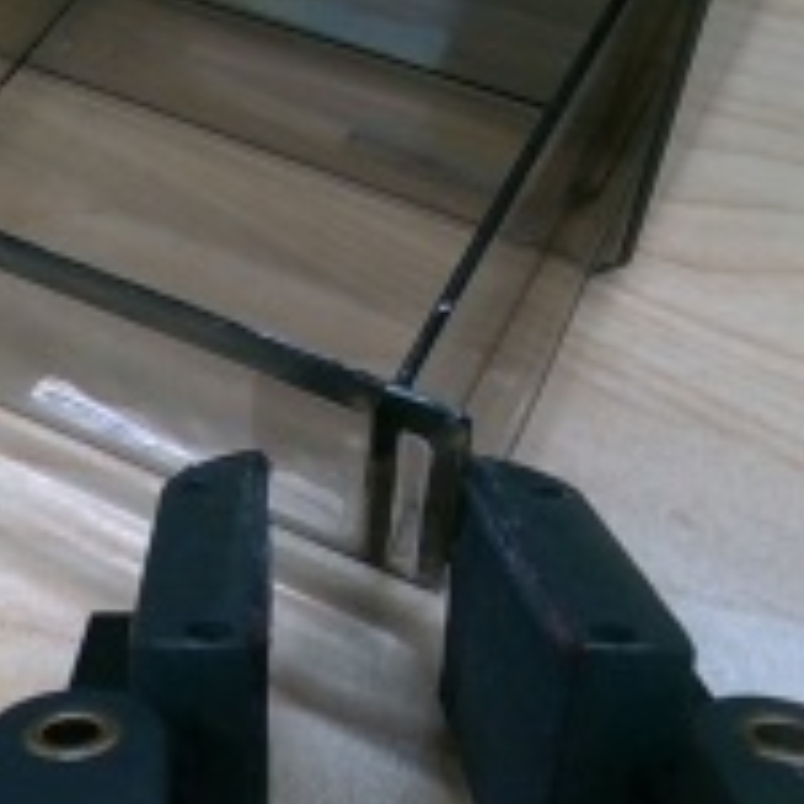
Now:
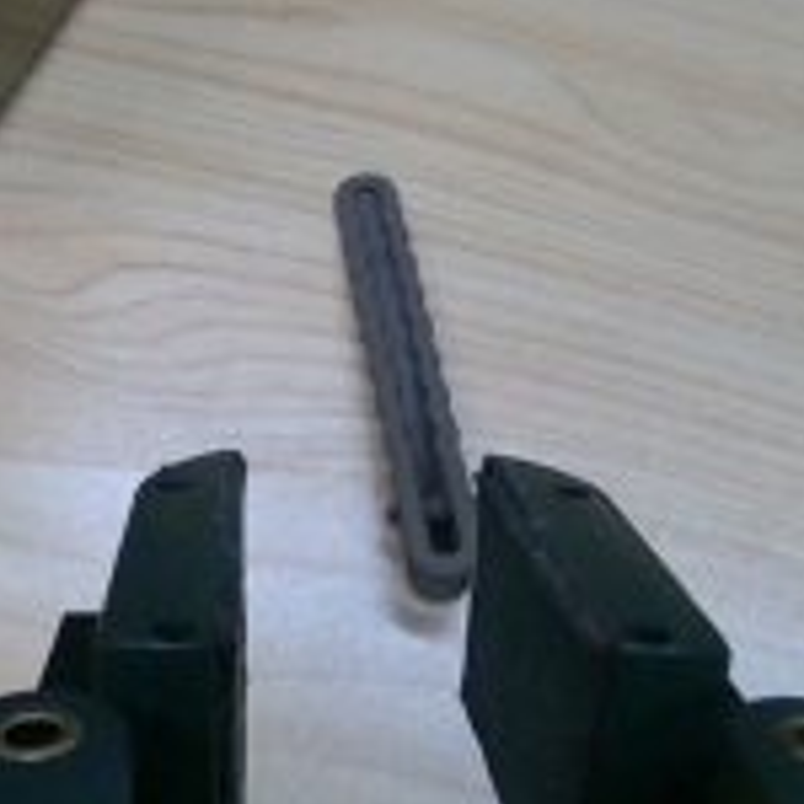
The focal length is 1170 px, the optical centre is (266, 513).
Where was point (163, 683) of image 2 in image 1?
on the gripper
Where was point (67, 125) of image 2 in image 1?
[801, 118]
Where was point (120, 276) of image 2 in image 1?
out of view
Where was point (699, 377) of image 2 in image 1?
out of view
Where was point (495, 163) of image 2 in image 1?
out of view
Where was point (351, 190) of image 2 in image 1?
out of view
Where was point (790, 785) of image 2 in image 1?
on the gripper
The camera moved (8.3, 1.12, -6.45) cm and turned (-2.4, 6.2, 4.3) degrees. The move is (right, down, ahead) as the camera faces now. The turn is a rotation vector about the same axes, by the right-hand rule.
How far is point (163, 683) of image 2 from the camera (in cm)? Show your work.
In image 1: it moves with the camera, so can't triangulate
Depth by eye ≈ 7.2 cm
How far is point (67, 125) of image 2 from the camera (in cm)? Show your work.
In image 1: (801, 118)
Lens distortion: small
Corrected for the turn = (801, 118) rotated by (2.4, -6.2, -4.3) degrees = (630, 46)
Parallax in x = 630 − 67 = 563 px
Pixels from centre = 630 − 266 = 364 px
Depth = (focal length × move right − pixels from centre × move ahead) ÷ parallax = (1170 × 8.3 − 364 × (-6.45)) ÷ 563 = (9711 − (-2347.8)) ÷ 563 = 12058.8 ÷ 563 = 21.4 cm
